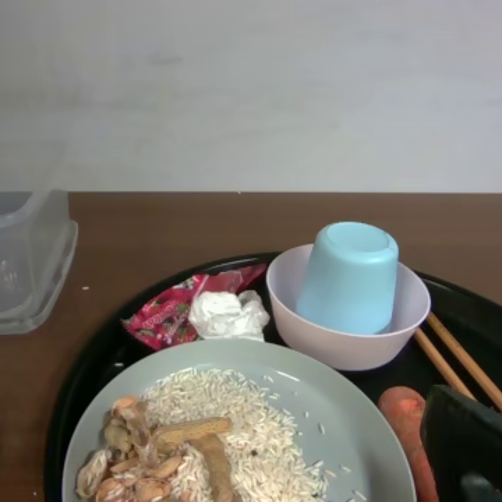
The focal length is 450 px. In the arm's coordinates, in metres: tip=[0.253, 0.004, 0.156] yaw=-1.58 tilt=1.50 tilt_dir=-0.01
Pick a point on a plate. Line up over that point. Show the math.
Plate: at (108, 405)
Going straight down, the gripper lands: below the picture
Offset right in the picture ≈ -0.060 m
Offset up in the picture ≈ 0.133 m
Picture right, in the arm's axes = (cos(yaw), sin(yaw)) = (cos(-1.58), sin(-1.58)) = (-0.009, -1.000)
Picture up, in the arm's axes = (-sin(yaw), cos(yaw)) = (1.000, -0.009)
Move = offset right × picture right + offset up × picture up = -0.060 × (-0.009, -1.000) + 0.133 × (1.000, -0.009) = (0.134, 0.059) m
New position = tip + move = (0.253, 0.004) + (0.134, 0.059) = (0.387, 0.063) m
Length of the move = √(0.134² + 0.059²) = 0.146 m
Lined up already (within 0.02 m)? 0.146 ≥ 0.02, so no
